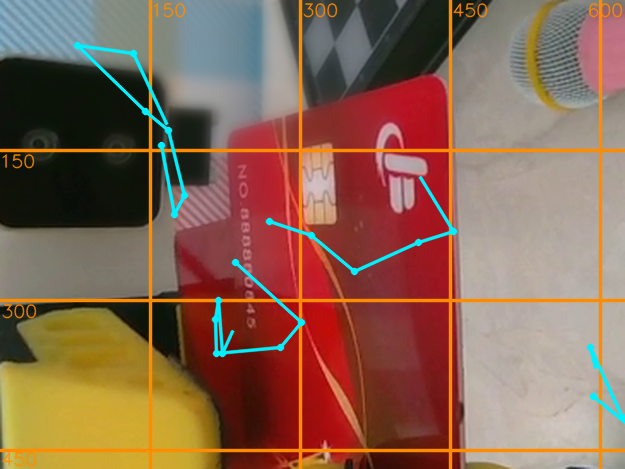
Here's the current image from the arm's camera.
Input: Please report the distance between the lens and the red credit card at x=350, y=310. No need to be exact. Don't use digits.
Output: four inches
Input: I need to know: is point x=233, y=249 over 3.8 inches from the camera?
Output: yes
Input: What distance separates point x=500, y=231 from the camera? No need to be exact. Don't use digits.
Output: sixteen inches
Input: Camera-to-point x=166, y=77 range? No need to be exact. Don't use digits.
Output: thirty inches
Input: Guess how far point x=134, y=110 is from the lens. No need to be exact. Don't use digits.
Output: seven inches
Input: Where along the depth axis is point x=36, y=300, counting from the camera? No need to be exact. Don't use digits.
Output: seven inches
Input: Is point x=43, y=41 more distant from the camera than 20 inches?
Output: yes
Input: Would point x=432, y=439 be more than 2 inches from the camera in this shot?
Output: yes
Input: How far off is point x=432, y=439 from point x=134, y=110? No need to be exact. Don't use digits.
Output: five inches
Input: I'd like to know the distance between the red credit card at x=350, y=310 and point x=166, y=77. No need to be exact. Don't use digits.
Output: twenty-eight inches
